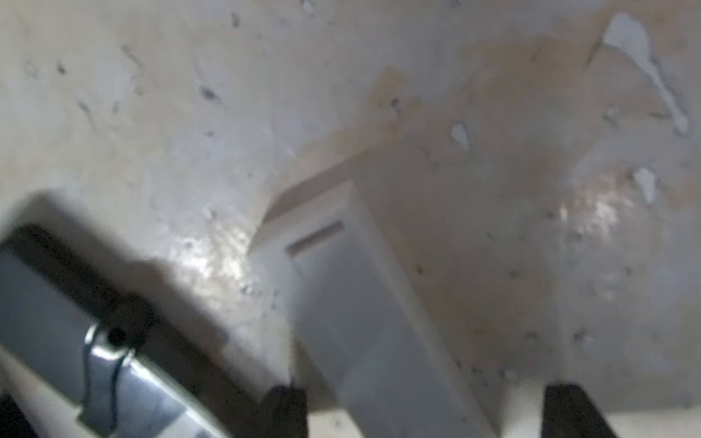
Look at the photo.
From the viewpoint of this photo, point column 656, row 116 is 8.1 centimeters away.
Measured from the camera, point column 75, row 98 is 8.8 centimeters away.
Point column 285, row 323 and point column 75, row 98 sit about 4.9 centimeters from each other.
The camera is separated from point column 285, row 323 by 10.4 centimeters.
Point column 581, row 27 is at a depth of 7.6 centimeters.
The actual distance between point column 114, row 124 and point column 176, row 66 is close to 1.4 centimeters.
A string stretched from point column 581, row 27 to point column 656, row 116 would measure 1.8 centimeters.
Measured from the camera, point column 176, row 66 is 8.4 centimeters away.
